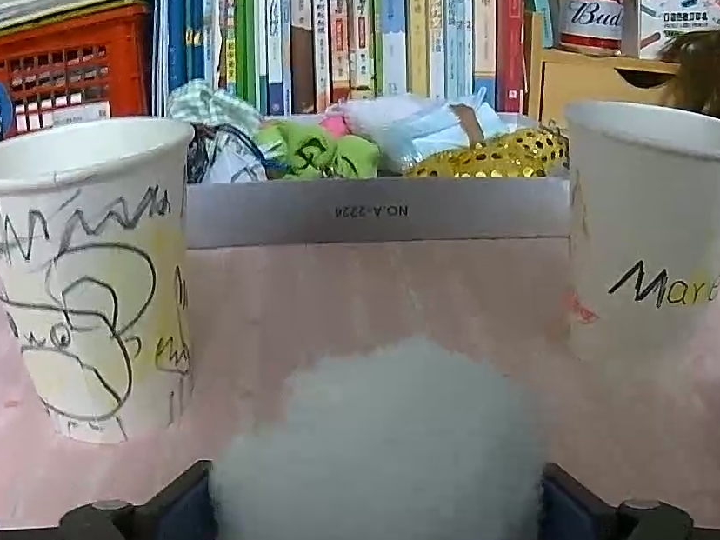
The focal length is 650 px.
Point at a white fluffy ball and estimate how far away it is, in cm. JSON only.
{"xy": [384, 463], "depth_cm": 12.4}
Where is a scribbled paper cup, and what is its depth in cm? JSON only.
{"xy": [85, 271], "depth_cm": 16.1}
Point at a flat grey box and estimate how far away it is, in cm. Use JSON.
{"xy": [375, 210], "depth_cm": 32.9}
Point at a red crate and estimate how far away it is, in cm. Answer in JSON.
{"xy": [86, 54], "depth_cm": 51.6}
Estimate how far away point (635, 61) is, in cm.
59.6
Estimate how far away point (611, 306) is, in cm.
21.5
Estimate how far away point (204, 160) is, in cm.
35.5
